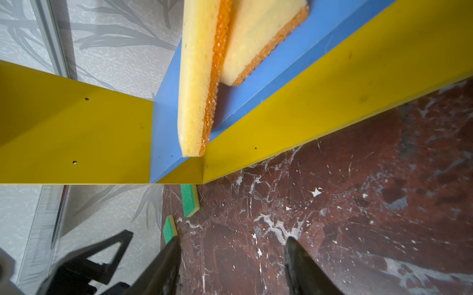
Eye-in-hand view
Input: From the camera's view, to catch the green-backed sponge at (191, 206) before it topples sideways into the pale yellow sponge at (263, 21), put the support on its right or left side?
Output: Right.
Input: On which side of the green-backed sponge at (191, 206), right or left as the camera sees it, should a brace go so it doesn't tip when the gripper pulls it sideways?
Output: Right.
